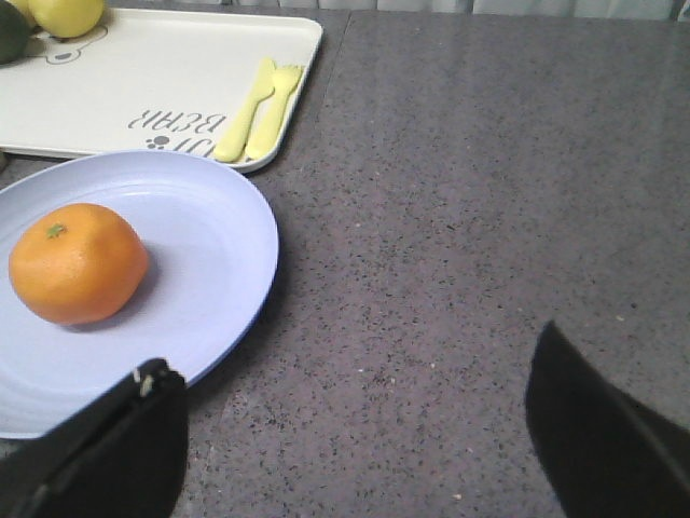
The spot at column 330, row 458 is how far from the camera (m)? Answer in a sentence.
The spot at column 330, row 458 is at a depth of 0.276m.
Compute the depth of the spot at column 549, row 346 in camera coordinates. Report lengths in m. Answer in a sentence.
By my estimate, the spot at column 549, row 346 is 0.110m from the camera.
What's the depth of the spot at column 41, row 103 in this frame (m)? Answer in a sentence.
The range from the camera to the spot at column 41, row 103 is 0.505m.
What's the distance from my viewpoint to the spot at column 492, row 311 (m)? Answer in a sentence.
Seen from the camera, the spot at column 492, row 311 lies at a depth of 0.335m.
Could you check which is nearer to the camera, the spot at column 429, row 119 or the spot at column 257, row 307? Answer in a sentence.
Between the spot at column 257, row 307 and the spot at column 429, row 119, the nearer to the camera turns out to be the spot at column 257, row 307.
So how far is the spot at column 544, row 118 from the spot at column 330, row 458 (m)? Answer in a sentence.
A string stretched from the spot at column 544, row 118 to the spot at column 330, row 458 would measure 0.350m.
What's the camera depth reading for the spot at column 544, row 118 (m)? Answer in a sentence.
In this image, the depth of the spot at column 544, row 118 is roughly 0.472m.
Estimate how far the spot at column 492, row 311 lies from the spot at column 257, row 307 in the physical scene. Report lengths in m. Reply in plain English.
Straight-line distance, the spot at column 257, row 307 to the spot at column 492, row 311: 0.146m.
